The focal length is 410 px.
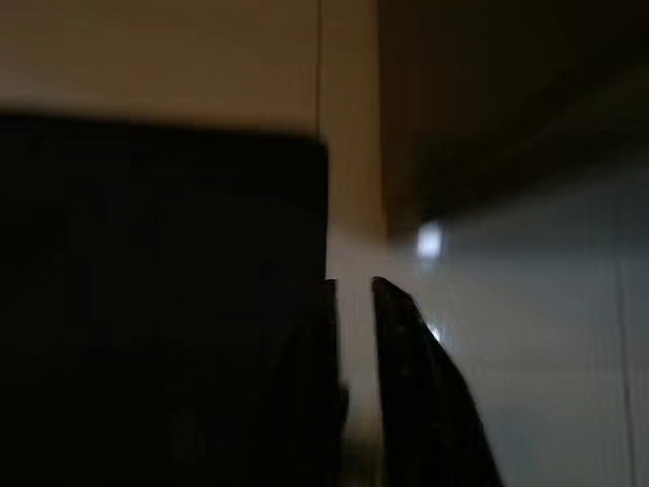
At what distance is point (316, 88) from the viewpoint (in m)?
0.758

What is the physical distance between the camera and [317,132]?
737 millimetres

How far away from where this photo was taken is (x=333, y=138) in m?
0.739

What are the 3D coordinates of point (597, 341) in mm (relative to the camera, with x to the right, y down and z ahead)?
(534, 192, 797)

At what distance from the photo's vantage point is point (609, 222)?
781mm

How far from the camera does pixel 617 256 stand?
800 millimetres

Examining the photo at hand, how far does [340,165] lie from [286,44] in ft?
0.885

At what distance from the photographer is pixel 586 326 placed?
0.798 metres

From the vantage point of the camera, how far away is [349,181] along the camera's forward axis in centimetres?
72.0

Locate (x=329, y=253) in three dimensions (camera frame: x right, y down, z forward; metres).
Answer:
(0.004, 0.015, 0.688)

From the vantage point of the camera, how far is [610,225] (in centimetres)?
77.7

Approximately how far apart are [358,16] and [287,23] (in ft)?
0.464

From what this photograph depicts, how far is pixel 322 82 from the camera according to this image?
765 millimetres

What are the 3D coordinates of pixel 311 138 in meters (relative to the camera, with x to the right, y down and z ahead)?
(-0.027, -0.190, 0.735)
